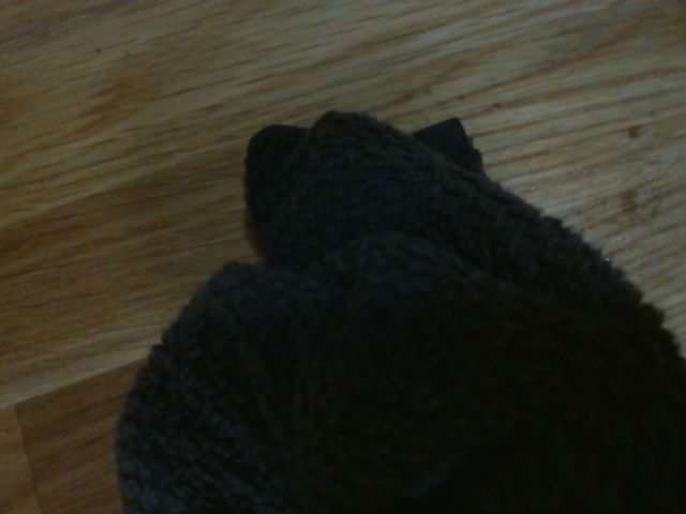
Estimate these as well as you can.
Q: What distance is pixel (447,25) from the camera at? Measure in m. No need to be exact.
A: 0.19 m
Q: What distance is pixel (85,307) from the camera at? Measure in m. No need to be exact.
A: 0.19 m
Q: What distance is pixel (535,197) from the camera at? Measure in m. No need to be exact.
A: 0.18 m
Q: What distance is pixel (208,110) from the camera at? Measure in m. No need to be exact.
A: 0.19 m
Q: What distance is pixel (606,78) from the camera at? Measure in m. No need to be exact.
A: 0.18 m
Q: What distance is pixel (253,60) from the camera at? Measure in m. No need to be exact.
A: 0.19 m
